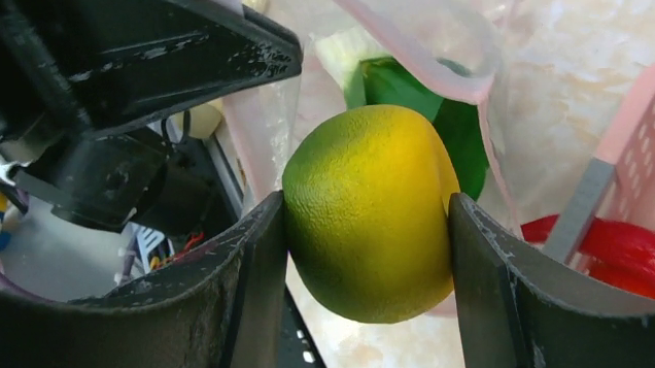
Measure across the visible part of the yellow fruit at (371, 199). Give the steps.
Actual span ≈ 6.7 cm
Endpoints: (364, 106), (382, 323)
Span in the image = √((382 − 364)² + (323 − 106)²) = 218 px
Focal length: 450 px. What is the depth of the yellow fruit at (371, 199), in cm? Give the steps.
Distance = focal length × actual span / span in the image = 450 × 6.7 / 218 = 13.8 cm
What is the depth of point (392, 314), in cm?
13.2
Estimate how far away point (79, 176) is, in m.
0.320
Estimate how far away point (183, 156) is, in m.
0.488
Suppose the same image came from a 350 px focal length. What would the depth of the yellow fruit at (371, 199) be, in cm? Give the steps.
Distance = focal length × actual span / span in the image = 350 × 6.7 / 218 = 10.8 cm
